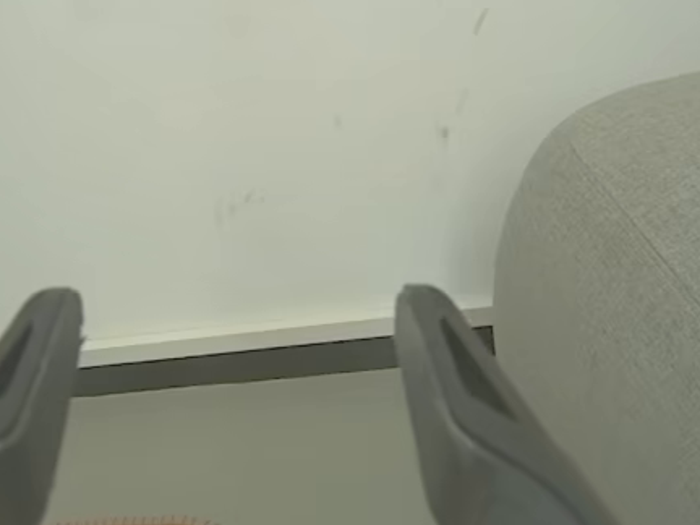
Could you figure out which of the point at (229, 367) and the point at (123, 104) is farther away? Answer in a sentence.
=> Comparing how far the point at (229, 367) and the point at (123, 104) are from the camera, the farther is the point at (229, 367).
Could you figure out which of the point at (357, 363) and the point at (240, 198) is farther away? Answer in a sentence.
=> Comparing how far the point at (357, 363) and the point at (240, 198) are from the camera, the farther is the point at (357, 363).
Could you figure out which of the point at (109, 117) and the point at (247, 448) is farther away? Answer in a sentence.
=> Comparing how far the point at (109, 117) and the point at (247, 448) are from the camera, the farther is the point at (247, 448).
